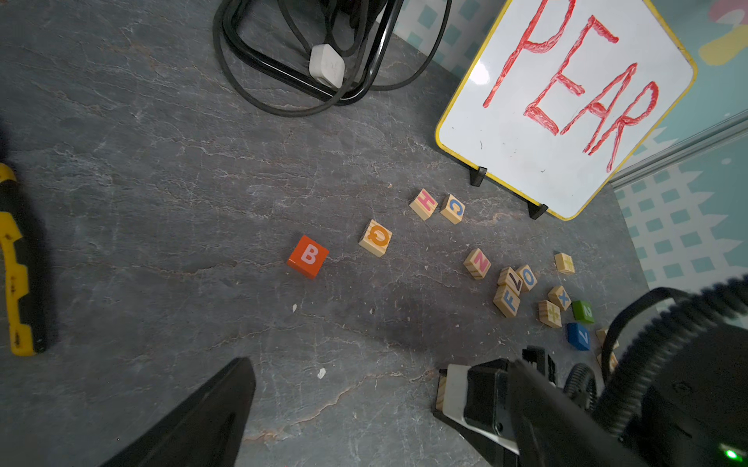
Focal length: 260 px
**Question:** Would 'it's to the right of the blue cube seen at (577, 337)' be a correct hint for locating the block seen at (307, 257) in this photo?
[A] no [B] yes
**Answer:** [A] no

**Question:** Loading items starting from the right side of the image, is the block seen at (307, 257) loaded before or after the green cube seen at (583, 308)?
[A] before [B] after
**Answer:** [B] after

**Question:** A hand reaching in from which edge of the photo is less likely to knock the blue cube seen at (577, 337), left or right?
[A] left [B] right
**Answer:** [A] left

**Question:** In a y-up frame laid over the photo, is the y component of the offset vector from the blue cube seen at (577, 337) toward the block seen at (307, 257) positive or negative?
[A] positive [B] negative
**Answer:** [A] positive

